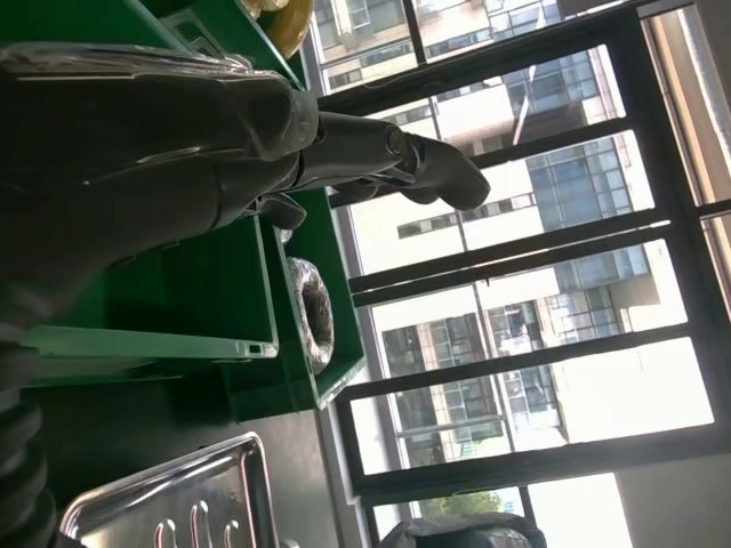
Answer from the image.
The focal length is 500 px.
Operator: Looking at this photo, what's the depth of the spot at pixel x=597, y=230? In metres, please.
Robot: 2.143 m.
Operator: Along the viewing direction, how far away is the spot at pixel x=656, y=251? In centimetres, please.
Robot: 210.0 cm.
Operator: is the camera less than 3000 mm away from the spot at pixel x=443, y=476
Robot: Yep.
